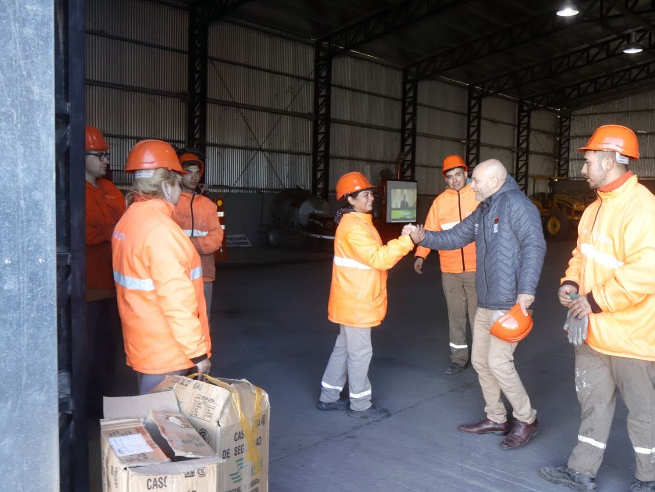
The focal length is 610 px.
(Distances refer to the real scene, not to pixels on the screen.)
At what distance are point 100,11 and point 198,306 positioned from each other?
41.3 ft

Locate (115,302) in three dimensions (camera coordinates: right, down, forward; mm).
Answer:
(-1493, 397, 4318)

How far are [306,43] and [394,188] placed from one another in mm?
5190

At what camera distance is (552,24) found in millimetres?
19137

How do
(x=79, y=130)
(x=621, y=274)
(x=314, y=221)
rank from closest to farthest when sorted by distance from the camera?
(x=79, y=130) < (x=621, y=274) < (x=314, y=221)

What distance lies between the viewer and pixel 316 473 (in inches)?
144

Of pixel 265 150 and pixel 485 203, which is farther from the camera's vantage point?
pixel 265 150

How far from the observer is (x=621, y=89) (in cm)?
2774

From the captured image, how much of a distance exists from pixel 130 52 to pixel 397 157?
10.1 meters

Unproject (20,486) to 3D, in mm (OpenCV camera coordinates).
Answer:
(-1004, 786, 1999)

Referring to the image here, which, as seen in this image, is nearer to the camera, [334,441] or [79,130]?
[79,130]

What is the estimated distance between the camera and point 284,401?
4925 mm

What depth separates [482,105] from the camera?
84.5ft

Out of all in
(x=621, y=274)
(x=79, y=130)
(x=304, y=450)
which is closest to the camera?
(x=79, y=130)

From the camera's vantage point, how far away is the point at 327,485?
3513 millimetres

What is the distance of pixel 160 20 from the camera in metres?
14.9

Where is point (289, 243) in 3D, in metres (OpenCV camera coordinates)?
(-1.09, -0.07, 17.43)

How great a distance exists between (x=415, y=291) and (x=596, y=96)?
73.6 ft

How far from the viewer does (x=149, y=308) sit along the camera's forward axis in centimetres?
297

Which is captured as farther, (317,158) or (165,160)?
(317,158)

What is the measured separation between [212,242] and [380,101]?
56.3 ft

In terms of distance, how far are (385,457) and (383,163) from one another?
18.4 m

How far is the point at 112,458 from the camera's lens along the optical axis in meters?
2.14
